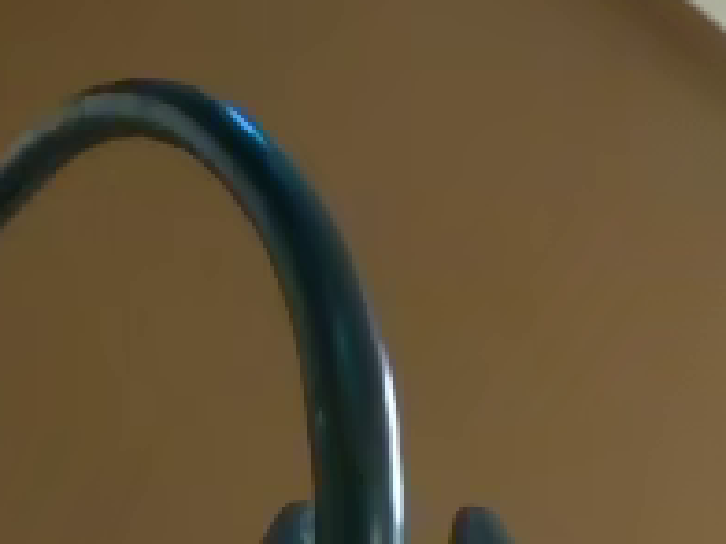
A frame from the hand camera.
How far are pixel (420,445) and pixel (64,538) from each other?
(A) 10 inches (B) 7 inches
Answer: A
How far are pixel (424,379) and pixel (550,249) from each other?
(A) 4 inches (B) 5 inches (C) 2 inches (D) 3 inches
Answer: B
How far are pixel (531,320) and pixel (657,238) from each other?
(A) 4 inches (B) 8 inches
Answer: A
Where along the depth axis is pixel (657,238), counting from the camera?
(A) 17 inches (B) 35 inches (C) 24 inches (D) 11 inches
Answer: B
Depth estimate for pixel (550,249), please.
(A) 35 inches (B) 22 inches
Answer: A
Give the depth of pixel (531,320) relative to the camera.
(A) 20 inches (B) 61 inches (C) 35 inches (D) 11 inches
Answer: C
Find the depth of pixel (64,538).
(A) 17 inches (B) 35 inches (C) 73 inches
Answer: B
